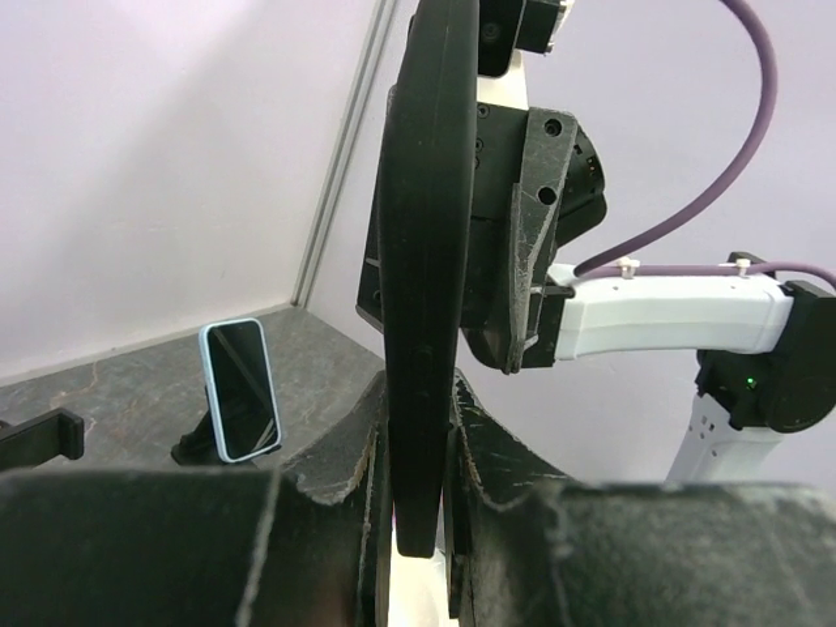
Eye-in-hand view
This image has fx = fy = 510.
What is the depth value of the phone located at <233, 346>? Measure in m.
About 0.557 m from the camera.
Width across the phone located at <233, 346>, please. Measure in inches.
I'd say 2.9 in.
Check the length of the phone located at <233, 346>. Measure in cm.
close to 15.2 cm
